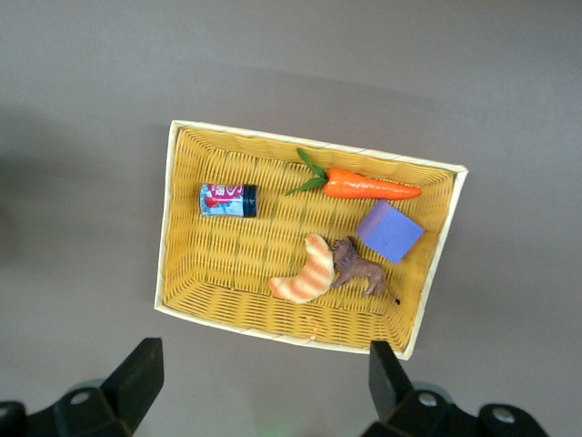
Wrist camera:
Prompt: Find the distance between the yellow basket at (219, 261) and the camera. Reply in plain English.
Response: About 56.1 cm.

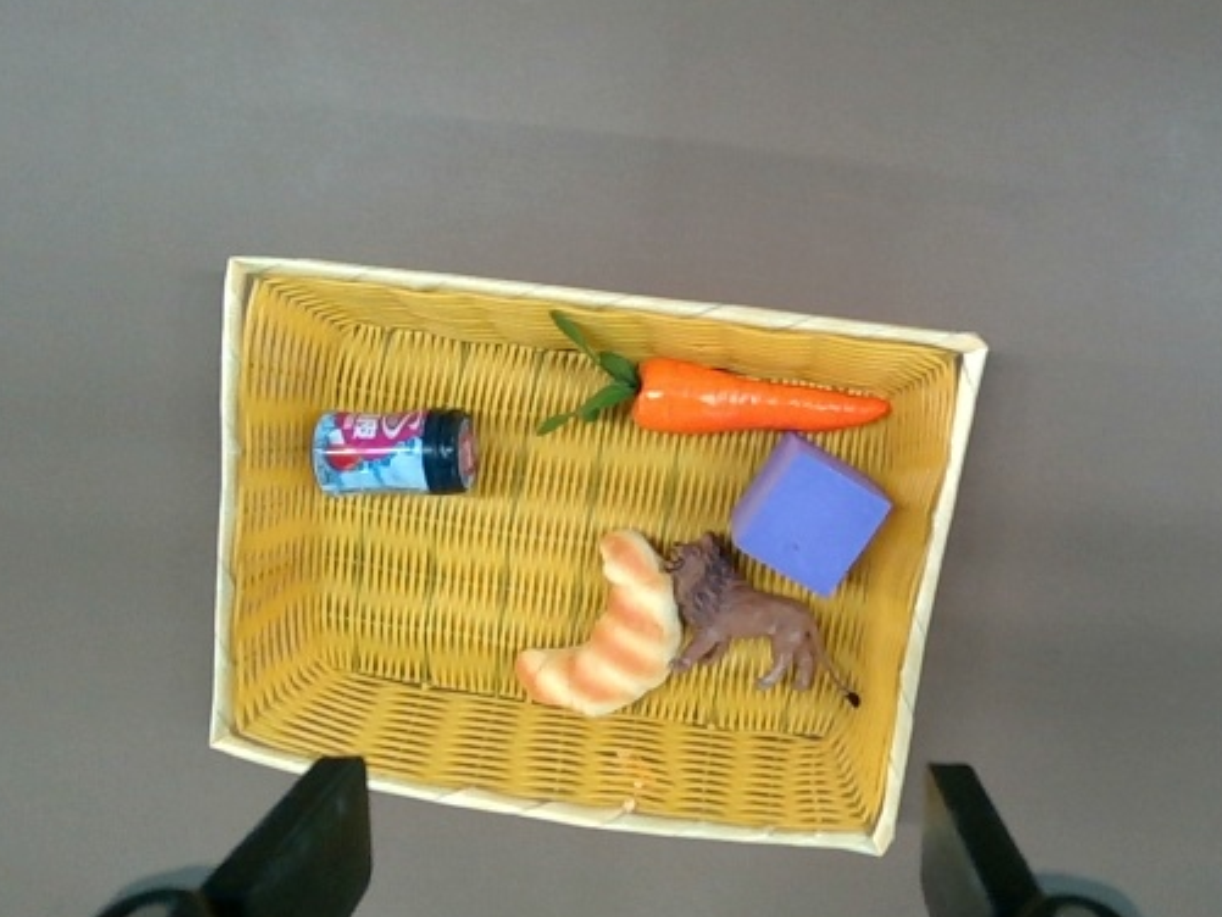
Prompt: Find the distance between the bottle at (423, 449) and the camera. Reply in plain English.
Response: About 50.5 cm.

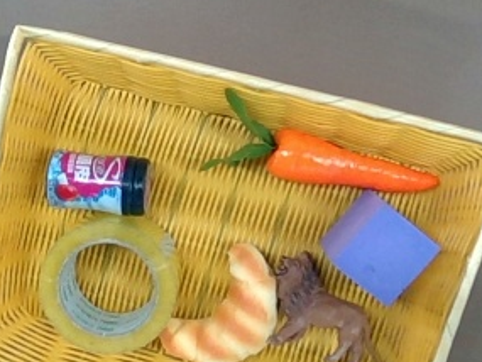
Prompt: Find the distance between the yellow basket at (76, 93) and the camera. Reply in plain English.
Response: About 55.3 cm.

